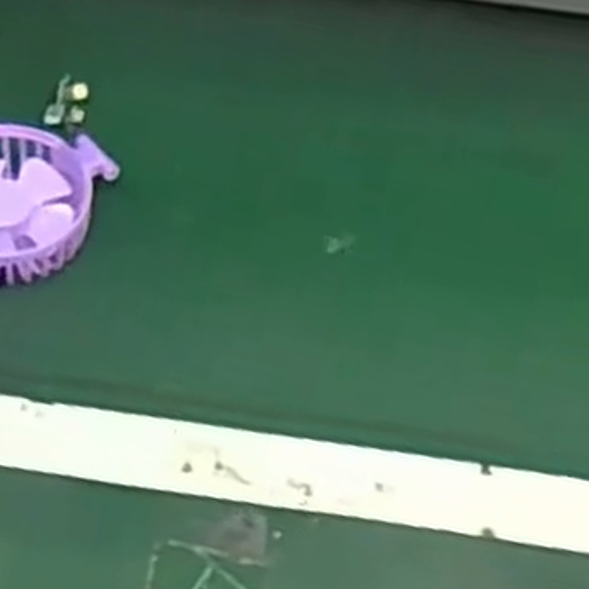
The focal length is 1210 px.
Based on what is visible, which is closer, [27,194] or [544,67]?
[27,194]

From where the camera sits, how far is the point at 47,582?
477 millimetres

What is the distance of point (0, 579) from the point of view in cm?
47.5

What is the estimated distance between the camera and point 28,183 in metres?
0.62

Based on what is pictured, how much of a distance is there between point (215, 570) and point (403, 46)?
1.676 feet

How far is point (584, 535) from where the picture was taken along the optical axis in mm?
531

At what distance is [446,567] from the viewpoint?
0.49 m

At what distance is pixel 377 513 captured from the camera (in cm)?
52.3

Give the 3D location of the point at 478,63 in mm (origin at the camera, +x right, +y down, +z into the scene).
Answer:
(132, -168, 906)

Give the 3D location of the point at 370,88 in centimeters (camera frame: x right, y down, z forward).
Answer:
(5.5, -15.1, 90.5)

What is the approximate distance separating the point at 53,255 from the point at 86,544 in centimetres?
16.4

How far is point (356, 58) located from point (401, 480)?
0.44 meters

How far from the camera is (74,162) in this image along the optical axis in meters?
0.62

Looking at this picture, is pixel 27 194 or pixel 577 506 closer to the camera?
pixel 577 506

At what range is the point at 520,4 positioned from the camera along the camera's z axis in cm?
88.6

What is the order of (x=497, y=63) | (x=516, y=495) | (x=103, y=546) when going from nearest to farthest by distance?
(x=103, y=546) < (x=516, y=495) < (x=497, y=63)

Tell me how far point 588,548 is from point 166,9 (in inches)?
20.33

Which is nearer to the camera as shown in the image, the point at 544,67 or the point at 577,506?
the point at 577,506

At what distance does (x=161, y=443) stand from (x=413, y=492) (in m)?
0.11

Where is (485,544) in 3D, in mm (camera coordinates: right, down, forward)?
(78, 103, 505)

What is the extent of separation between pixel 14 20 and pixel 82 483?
460 mm

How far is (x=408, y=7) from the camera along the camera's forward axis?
889mm

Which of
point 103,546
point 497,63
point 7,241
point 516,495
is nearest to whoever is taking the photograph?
point 103,546
